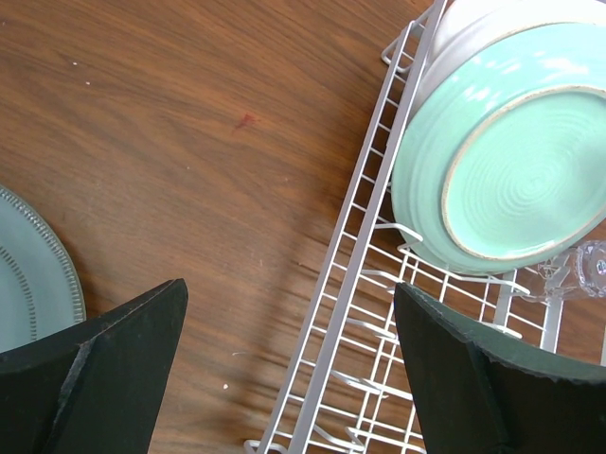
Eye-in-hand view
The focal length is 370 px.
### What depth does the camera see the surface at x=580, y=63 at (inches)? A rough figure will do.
The camera is 9 in from the surface at x=580, y=63.

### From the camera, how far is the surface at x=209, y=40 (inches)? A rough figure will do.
The surface at x=209, y=40 sits about 13 in away.

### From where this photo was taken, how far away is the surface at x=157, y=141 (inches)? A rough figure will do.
Approximately 12 in.

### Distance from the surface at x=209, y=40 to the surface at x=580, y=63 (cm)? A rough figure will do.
Roughly 28 cm in a straight line.

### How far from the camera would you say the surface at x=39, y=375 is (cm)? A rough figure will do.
7 cm.

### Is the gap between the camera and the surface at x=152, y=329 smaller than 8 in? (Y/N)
Y.

